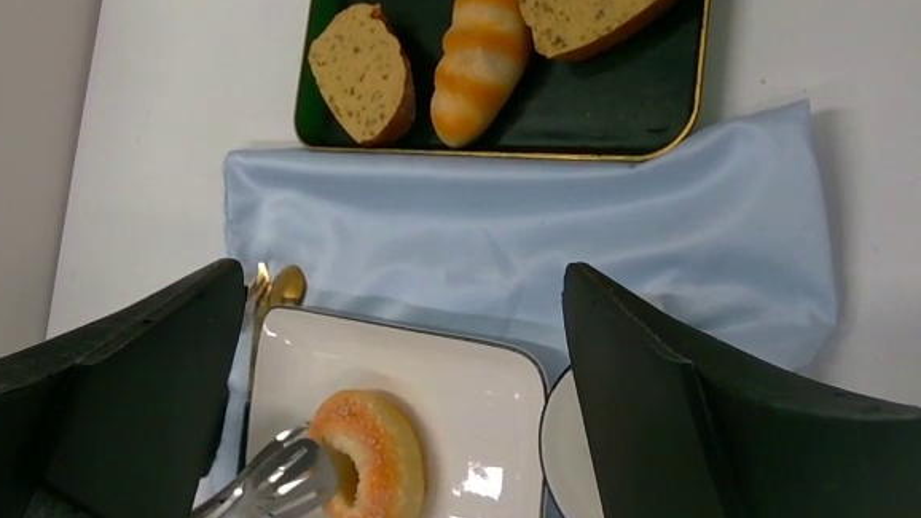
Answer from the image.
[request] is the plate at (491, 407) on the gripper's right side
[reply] yes
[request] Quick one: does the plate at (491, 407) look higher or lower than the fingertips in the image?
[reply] lower
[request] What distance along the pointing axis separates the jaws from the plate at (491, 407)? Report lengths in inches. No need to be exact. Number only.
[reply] 2
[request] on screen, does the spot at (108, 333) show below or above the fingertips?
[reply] below
